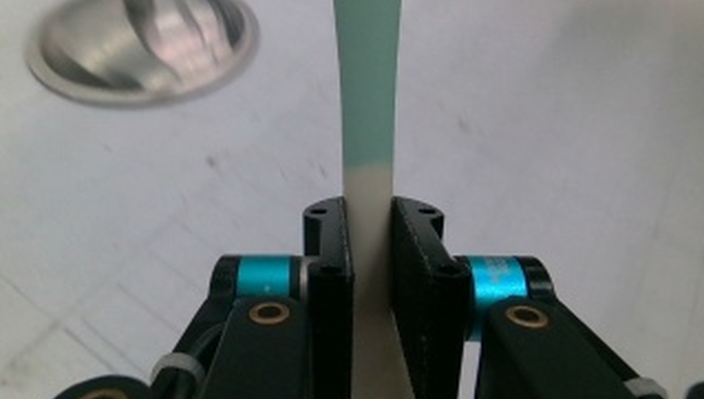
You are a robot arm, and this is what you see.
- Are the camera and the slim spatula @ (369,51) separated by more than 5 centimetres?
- Yes.
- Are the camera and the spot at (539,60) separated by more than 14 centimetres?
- Yes.
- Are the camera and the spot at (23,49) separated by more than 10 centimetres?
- Yes.
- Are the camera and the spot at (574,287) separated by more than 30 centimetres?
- No.
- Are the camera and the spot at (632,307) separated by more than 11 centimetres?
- Yes.
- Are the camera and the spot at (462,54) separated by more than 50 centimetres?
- No.
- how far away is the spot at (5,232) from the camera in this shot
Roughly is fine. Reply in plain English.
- Estimated at 21 centimetres.
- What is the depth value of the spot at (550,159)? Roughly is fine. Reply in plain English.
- Roughly 28 centimetres.
